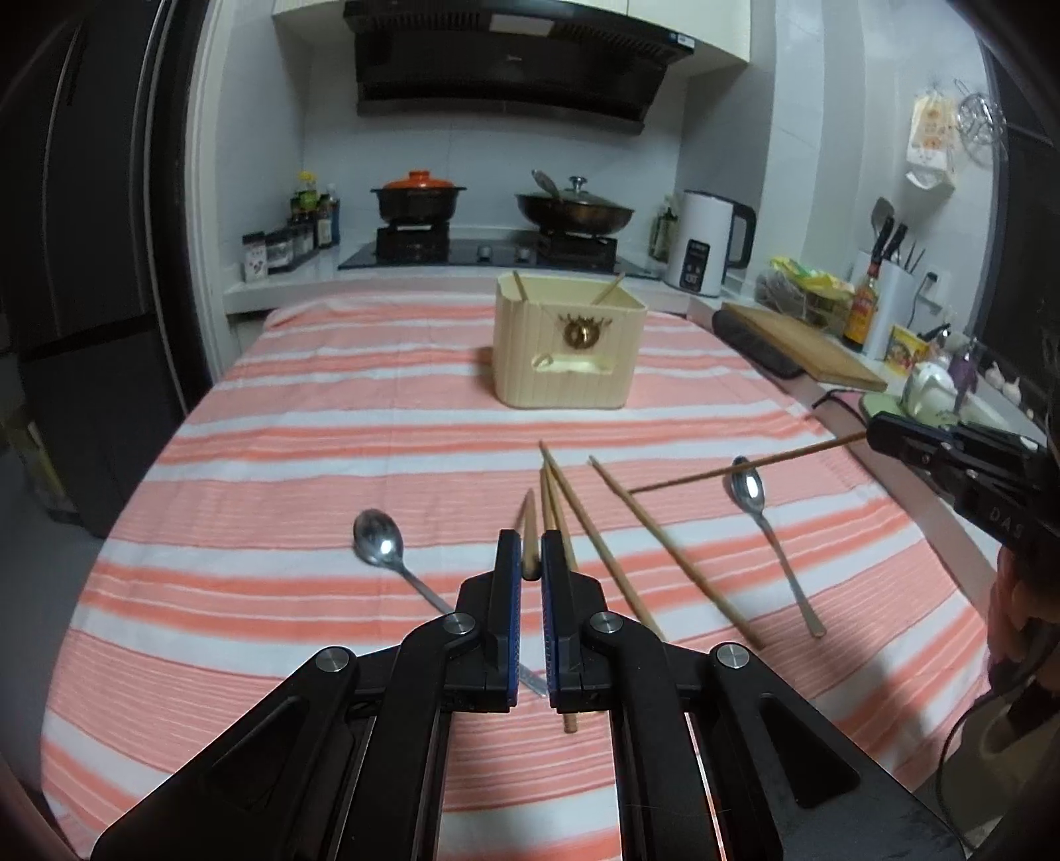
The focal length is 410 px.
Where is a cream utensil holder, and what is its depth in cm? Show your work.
Position in the image: (561, 351)
Opposite edges: (494, 339), (638, 347)
Span in pixels = √((638 − 494)² + (347 − 339)²) = 144 px
Actual span ≈ 16.1 cm
Distance from the camera = focal length × actual span ÷ span in pixels = 410 × 16.1 ÷ 144 = 45.8 cm
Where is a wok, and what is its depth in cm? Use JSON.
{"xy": [572, 210], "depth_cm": 86.5}
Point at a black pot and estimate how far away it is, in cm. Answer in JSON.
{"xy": [403, 207], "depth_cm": 85.4}
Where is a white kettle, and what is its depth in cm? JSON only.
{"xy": [697, 267], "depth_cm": 80.2}
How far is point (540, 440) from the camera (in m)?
0.41
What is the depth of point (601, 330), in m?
0.42
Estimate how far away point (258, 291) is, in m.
0.67
